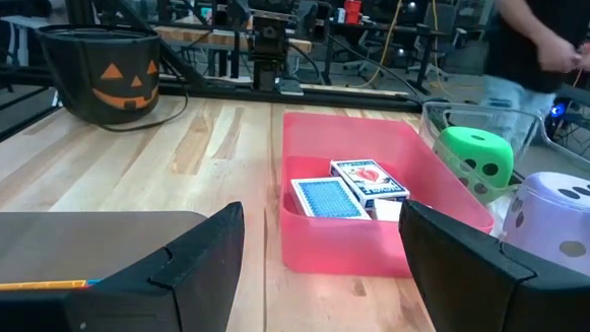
What depth would a depth sensor at the camera report for pixel 576,233 (centimeters)?
Answer:
28.4 cm
Which is at less depth: pixel 392,37 or pixel 139,15?
Answer:
Pixel 139,15
Find the distance between pixel 472,119 and the camera. Give it in centimeters.
Answer:
45.7 cm
